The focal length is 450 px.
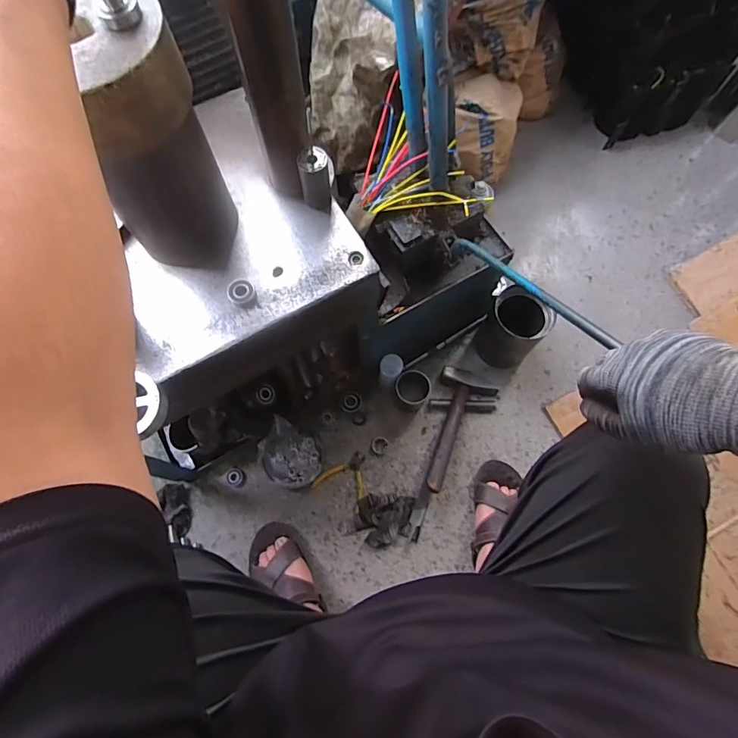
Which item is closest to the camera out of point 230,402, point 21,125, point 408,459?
point 21,125

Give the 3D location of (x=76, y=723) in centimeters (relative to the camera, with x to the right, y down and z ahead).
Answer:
(-10.4, 12.5, 16.0)

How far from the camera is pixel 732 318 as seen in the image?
100.3cm

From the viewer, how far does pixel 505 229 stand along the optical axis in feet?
3.714

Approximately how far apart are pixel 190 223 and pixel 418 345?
1.823 feet

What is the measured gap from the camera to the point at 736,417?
29.2cm

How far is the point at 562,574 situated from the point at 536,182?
0.998 m

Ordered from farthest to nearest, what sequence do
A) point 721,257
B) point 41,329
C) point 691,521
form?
point 721,257
point 691,521
point 41,329

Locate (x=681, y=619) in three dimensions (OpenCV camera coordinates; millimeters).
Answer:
(316, 253, 456)

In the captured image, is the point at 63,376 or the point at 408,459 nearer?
the point at 63,376

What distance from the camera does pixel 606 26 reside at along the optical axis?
1059 millimetres

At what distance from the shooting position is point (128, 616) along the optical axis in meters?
0.183

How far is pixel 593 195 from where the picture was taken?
3.853 ft

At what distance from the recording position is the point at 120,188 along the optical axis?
457 millimetres

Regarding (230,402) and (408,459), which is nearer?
(230,402)

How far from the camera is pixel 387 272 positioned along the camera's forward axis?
763 mm

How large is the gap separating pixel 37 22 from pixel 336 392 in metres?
0.763

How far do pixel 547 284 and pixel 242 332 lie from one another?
2.634ft

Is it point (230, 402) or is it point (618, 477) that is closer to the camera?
point (618, 477)

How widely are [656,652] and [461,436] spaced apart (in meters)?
0.543

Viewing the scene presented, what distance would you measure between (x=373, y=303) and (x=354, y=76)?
0.346m

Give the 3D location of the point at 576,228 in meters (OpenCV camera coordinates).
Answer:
(0.521, -0.352, 1.131)

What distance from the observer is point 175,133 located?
42.7cm
